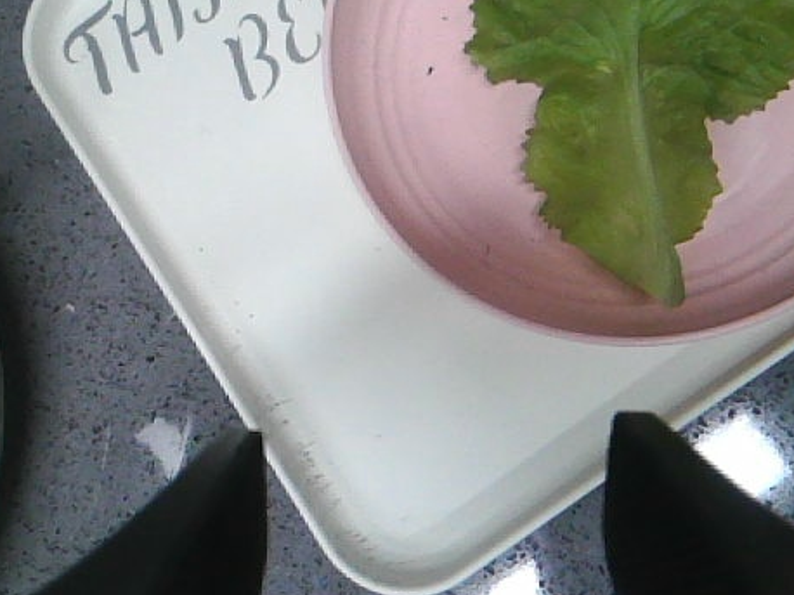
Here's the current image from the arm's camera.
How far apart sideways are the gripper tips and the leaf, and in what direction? Estimate: 7.9 cm right.
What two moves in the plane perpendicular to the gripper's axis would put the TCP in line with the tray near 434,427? Shift 0.3 cm right and 8.8 cm down.
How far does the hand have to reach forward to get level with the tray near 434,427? About 15.1 cm, forward only.
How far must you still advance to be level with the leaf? 19.3 cm in the pointing direction.
